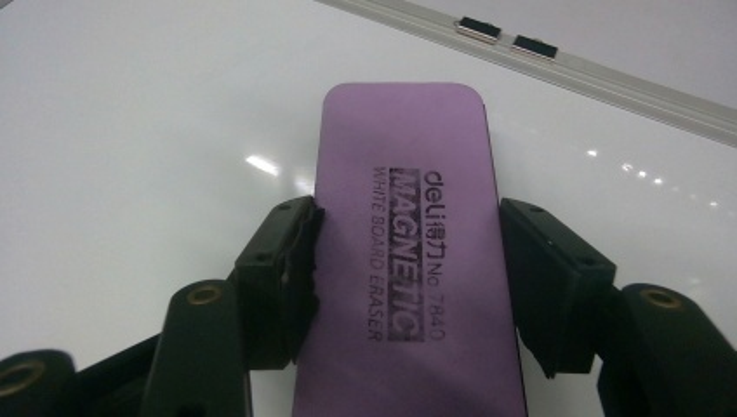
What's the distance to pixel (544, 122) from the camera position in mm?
148mm.
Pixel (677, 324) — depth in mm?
58mm.
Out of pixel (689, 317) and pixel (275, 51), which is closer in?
Pixel (689, 317).
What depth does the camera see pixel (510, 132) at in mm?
146mm.
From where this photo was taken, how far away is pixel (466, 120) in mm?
99mm.
